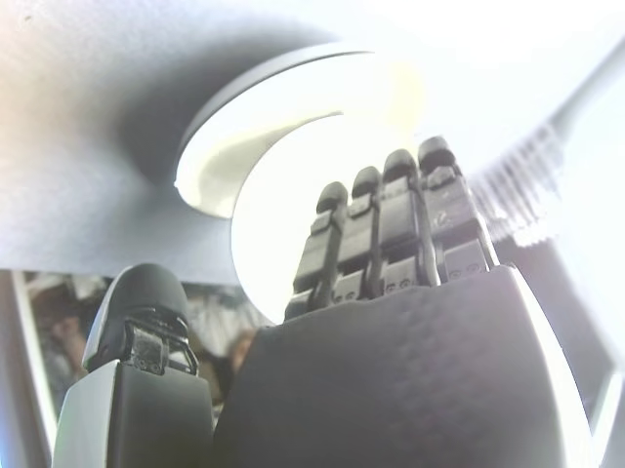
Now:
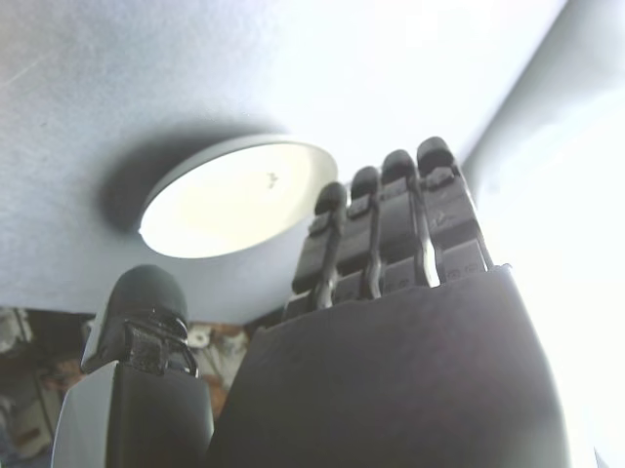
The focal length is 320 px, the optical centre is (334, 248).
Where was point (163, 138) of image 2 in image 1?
[199, 49]
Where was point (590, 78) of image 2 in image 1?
out of view
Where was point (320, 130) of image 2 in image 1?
[403, 43]
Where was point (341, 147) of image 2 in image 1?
[423, 72]
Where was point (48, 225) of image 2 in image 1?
[66, 176]
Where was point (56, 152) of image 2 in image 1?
[55, 68]
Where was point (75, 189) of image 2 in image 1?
[91, 127]
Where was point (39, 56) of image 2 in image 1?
out of view
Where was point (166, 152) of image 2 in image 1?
[204, 72]
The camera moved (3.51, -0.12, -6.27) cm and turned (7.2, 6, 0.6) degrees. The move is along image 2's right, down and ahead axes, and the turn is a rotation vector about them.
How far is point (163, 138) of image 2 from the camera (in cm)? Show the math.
In image 1: (199, 49)
Lens distortion: small
Without the rotation = (199, 49) rotated by (-7.2, -6, -0.6) degrees = (167, 94)
Disparity in y = 94 - 138 = -44 px
Pixels from centre = 94 - 248 = -154 px
Depth = (focal length * move down - pixels from centre * move ahead) / disparity = (320 * (-0.12) - (-154) * (-6.27)) / (-44) = (-38.4 - 965.58) / (-44) = -1003.98 / (-44) = 22.8 cm
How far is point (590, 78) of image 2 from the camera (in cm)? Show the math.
In image 1: out of view, so can't triangulate
Depth by eye ≈ 35.4 cm
